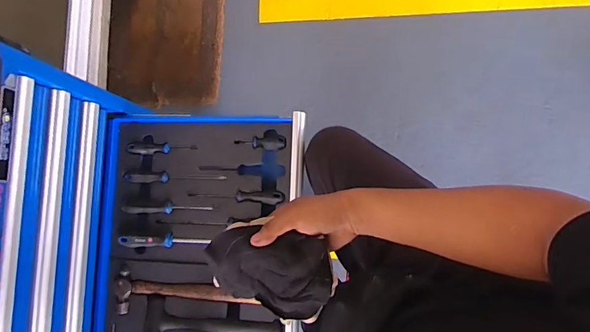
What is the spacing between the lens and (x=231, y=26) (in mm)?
1561

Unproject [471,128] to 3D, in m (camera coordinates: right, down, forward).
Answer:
(0.610, -0.128, 1.406)

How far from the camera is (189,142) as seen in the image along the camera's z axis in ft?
2.82

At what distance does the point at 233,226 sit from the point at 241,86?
109.6cm

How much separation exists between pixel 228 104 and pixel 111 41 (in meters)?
0.54

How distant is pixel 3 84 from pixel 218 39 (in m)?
1.05

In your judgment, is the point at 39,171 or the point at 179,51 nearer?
the point at 39,171

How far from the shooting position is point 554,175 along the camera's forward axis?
4.384 ft

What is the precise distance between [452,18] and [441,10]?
0.05m

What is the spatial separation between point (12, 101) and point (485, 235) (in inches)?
25.51

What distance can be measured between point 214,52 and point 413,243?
4.225 feet

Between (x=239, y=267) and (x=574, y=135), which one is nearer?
(x=239, y=267)

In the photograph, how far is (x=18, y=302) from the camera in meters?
0.63

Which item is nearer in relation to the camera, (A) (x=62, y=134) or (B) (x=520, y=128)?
(A) (x=62, y=134)

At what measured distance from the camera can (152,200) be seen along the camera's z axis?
86.2 centimetres

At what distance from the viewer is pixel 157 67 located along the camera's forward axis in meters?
1.57

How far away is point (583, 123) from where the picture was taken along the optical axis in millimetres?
1317

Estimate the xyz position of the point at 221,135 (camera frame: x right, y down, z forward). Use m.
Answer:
(-0.149, -0.062, 0.845)

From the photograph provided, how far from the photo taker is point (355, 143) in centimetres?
68.8

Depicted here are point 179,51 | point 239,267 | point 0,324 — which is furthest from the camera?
point 179,51

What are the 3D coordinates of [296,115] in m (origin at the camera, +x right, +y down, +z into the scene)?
(0.003, -0.097, 0.788)

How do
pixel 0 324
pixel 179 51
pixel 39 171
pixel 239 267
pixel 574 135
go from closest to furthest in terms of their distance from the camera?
pixel 239 267
pixel 0 324
pixel 39 171
pixel 574 135
pixel 179 51

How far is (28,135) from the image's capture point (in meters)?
0.64
